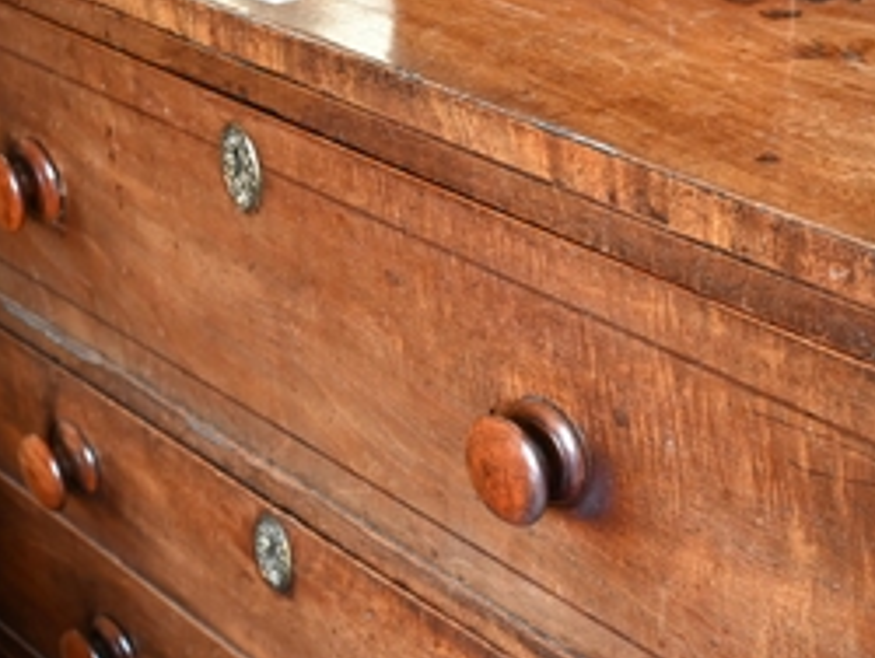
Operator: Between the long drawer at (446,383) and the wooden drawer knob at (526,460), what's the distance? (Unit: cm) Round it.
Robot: Approx. 10cm.
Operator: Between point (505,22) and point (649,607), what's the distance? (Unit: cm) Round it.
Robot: Approx. 31cm.
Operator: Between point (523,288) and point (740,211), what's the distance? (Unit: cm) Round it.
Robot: Approx. 17cm.
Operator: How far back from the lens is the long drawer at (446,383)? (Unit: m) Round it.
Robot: Approx. 1.44m.
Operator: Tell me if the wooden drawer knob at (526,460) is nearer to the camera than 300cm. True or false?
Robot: True.
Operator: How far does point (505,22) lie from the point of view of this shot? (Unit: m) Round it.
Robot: Approx. 1.44m.
